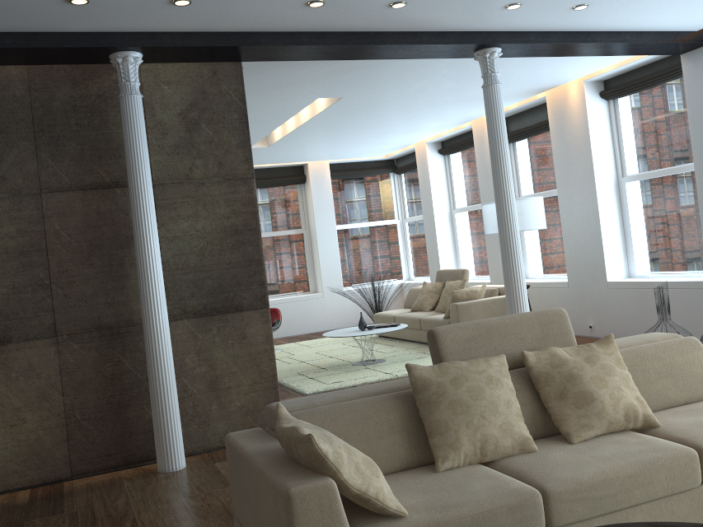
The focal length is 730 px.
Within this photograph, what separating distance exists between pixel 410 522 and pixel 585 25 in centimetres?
481

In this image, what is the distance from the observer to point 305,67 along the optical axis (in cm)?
631

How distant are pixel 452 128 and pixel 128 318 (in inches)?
269

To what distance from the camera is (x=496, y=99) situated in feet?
19.9

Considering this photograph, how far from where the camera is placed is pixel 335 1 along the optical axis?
15.6ft

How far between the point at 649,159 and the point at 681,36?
180 cm

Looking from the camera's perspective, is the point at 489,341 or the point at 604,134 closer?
the point at 489,341

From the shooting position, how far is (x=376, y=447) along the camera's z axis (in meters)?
3.16

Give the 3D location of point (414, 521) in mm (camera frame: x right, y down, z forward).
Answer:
(223, 922, 2644)

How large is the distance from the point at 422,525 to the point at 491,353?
1143 millimetres

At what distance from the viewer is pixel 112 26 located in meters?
4.70

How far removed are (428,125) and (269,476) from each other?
8.23m

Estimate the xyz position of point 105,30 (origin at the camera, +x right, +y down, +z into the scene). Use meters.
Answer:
(-1.63, -1.55, 4.75)

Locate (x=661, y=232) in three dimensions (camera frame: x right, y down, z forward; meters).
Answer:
(3.39, -0.34, 8.11)

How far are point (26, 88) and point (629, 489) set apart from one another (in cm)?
446

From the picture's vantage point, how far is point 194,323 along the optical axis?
538cm

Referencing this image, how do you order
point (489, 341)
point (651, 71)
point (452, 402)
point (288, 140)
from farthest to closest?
point (288, 140), point (651, 71), point (489, 341), point (452, 402)

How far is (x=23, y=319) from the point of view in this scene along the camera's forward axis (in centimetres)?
495

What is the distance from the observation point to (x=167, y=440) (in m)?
4.98

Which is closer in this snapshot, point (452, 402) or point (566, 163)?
point (452, 402)

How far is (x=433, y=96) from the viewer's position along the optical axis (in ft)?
27.2

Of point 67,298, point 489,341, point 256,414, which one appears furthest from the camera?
point 256,414

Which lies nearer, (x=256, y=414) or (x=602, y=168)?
(x=256, y=414)
